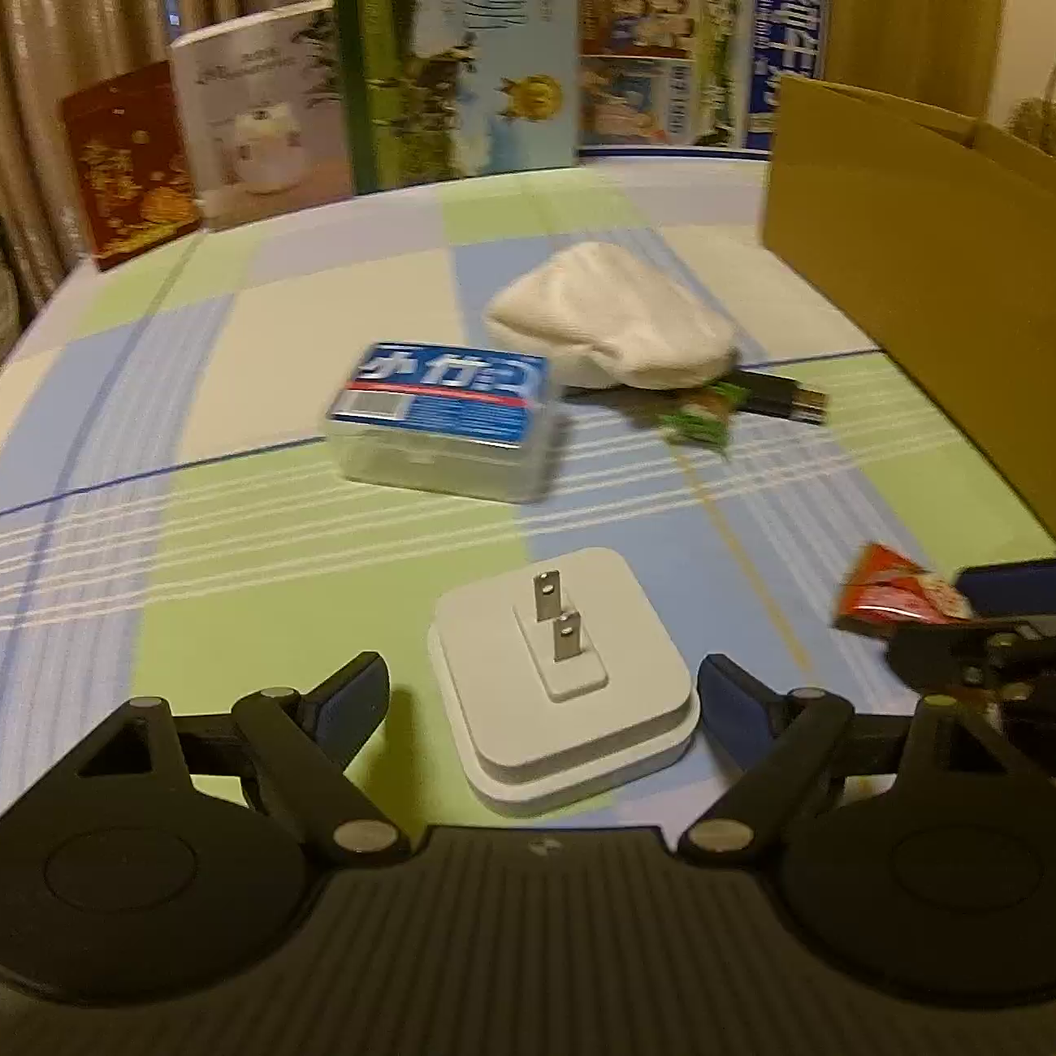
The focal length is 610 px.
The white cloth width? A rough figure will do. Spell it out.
Nine centimetres
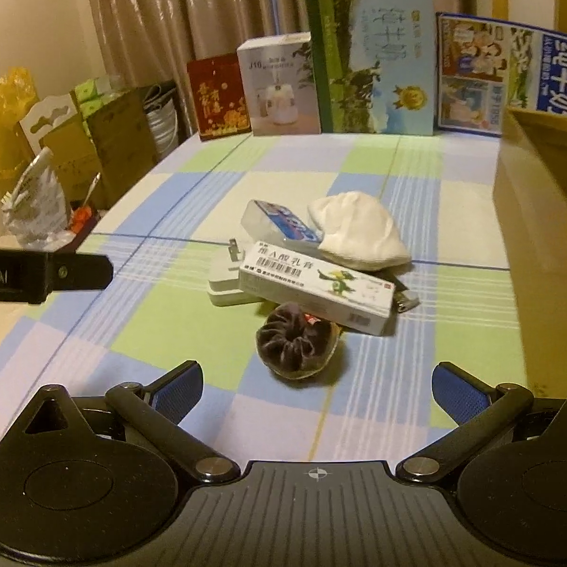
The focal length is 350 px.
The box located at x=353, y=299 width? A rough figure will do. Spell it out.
Five centimetres
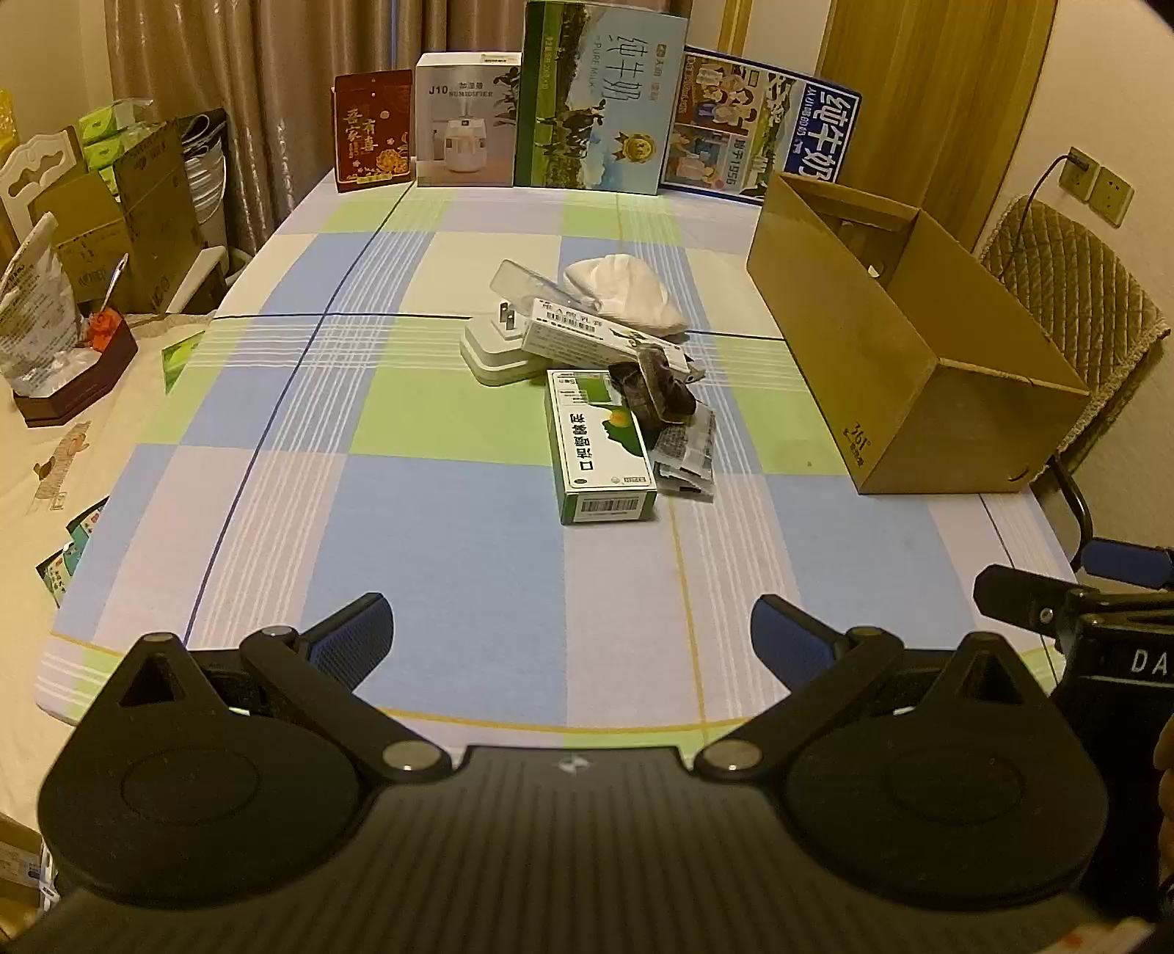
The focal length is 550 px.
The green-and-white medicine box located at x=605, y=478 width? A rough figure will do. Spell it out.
Six centimetres
